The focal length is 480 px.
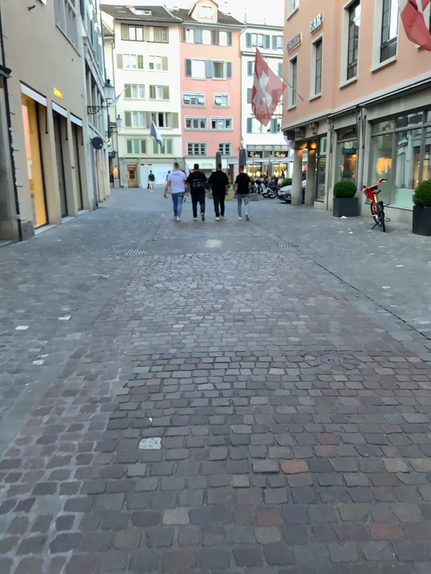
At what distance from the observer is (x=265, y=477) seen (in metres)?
2.06

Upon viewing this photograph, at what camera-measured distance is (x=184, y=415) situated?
8.69ft

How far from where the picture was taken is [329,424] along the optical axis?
2520mm

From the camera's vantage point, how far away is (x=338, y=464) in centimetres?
216

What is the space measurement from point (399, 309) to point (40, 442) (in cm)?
356

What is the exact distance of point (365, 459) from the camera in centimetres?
219

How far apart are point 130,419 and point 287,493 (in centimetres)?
101

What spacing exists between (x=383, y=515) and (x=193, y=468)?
0.80m

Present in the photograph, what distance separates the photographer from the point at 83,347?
150 inches

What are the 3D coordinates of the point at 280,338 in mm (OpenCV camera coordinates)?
(537, 471, 3910)

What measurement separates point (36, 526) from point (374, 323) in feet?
10.8

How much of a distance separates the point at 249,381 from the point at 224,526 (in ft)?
4.42

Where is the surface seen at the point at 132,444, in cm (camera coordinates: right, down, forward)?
(-40, 80, 237)

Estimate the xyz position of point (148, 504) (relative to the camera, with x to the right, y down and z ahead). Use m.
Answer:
(-0.26, 0.89, 1.91)

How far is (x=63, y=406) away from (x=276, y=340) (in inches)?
68.9

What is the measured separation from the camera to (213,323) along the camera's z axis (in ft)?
14.3

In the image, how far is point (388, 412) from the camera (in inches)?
103

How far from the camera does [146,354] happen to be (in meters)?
3.61
